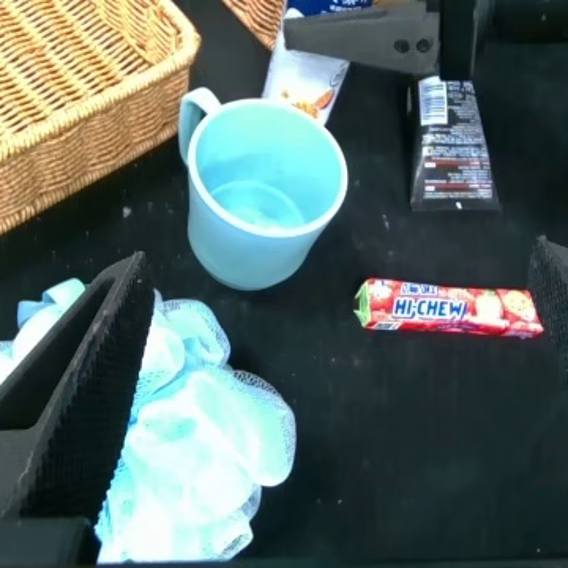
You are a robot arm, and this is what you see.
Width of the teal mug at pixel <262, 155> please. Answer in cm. 7.6 centimetres
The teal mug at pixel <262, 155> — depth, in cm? 29.2 centimetres
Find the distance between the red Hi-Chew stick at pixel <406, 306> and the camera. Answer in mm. 321 millimetres
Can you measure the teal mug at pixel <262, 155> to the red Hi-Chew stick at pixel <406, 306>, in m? 0.128 metres
